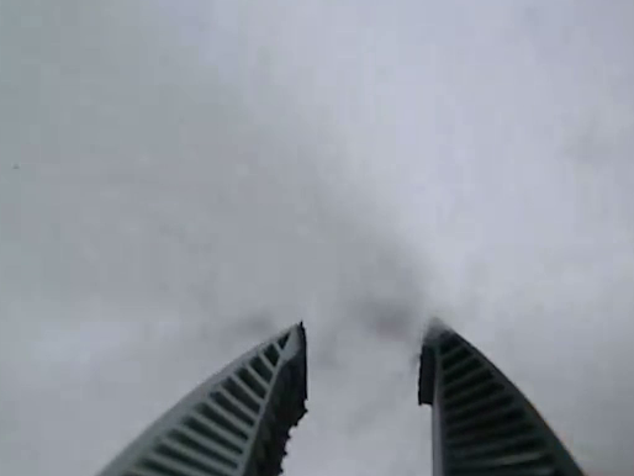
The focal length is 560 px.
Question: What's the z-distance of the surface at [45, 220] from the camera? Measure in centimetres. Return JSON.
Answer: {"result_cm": 11.8}

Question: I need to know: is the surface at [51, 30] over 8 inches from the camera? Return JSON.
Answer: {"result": false}

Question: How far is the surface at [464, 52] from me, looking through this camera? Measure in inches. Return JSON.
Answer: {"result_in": 4.4}

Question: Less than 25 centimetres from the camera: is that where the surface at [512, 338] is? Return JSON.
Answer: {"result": true}

